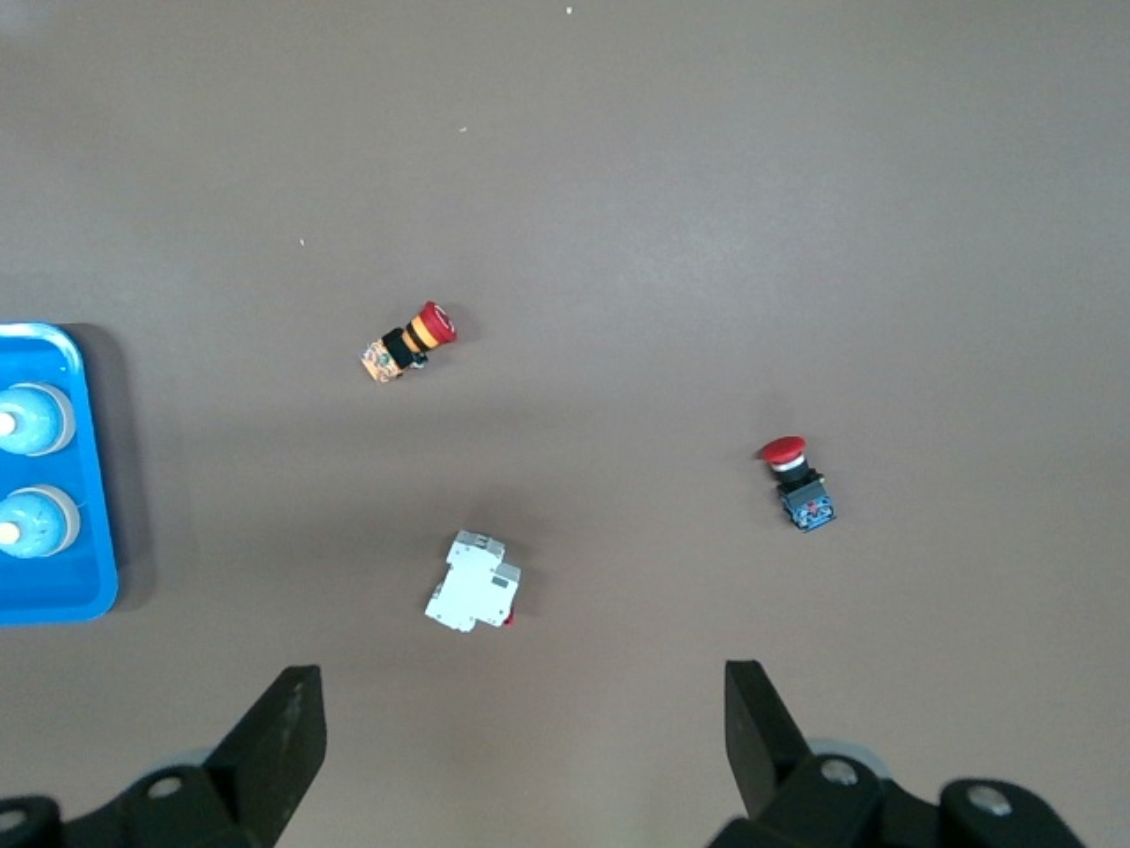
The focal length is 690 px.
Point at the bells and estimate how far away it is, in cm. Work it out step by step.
Pixel: (29, 419)
Opposite edges: (38, 384), (38, 454)
Apparent size = 454 − 384 = 70 px
Actual size ≈ 6.0 cm
Depth = focal length × actual size / apparent size = 690 × 6.0 / 70 = 59.1 cm
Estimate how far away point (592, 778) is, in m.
0.655
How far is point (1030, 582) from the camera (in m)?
0.620
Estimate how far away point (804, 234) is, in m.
0.575
